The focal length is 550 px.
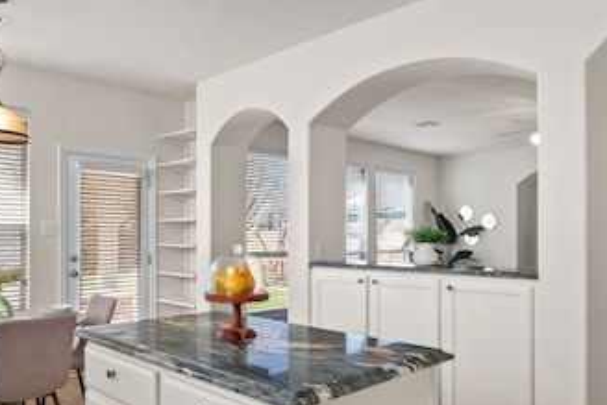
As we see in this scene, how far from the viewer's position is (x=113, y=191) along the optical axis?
17.6 feet

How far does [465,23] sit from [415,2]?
1.28 ft

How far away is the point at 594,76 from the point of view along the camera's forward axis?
268 cm

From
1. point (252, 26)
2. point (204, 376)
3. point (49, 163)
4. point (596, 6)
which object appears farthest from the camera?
point (49, 163)

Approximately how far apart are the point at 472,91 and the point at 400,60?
2.23m

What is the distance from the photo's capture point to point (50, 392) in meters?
2.87

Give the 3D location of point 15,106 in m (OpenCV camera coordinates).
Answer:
(-2.42, -0.79, 4.76)

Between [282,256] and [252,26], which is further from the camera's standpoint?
[282,256]

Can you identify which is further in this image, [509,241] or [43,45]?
[509,241]

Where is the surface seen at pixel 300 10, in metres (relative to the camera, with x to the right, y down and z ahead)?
(-0.01, -1.18, 3.57)

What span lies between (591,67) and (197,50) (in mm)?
2789

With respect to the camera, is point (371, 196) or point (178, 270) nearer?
point (178, 270)

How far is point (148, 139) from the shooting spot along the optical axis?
5601 millimetres

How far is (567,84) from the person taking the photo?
2.69m

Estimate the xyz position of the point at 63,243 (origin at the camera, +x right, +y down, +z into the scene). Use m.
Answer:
(-2.15, 0.38, 4.94)

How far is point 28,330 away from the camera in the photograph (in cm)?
270

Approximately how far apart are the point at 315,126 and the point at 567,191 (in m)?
1.91

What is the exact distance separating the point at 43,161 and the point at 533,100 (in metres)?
4.72

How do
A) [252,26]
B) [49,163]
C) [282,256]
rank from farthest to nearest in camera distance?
[282,256] > [49,163] > [252,26]

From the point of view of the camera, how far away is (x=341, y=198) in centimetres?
422

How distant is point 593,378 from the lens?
2550 millimetres

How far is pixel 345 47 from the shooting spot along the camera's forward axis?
3830 millimetres

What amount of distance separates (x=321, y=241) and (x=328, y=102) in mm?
997
